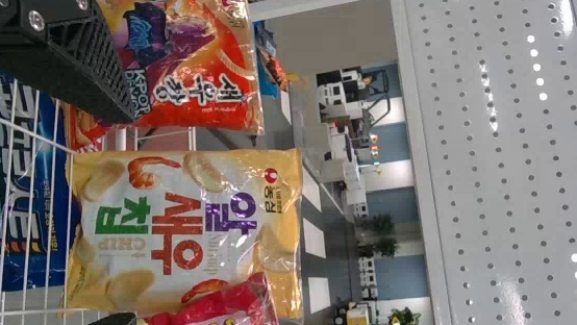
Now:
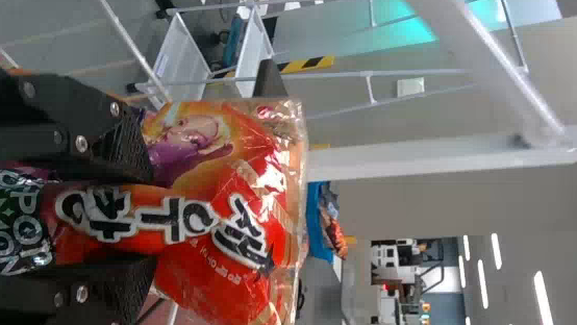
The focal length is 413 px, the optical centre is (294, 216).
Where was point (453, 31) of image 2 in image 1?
out of view
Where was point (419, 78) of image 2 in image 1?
out of view
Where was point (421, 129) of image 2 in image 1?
out of view
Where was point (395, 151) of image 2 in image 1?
out of view
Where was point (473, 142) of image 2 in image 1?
out of view
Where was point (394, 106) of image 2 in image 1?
out of view
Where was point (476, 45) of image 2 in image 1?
out of view
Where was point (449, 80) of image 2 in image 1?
out of view
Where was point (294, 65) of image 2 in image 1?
out of view
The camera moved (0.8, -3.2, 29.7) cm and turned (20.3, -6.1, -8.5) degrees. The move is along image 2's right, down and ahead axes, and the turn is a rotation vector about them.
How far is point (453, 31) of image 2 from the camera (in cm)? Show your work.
Same point in image 1: out of view, so can't triangulate
Depth by eye: about 17.3 cm
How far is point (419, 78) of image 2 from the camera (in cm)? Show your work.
Same point in image 1: out of view, so can't triangulate
Depth by eye: about 181.4 cm
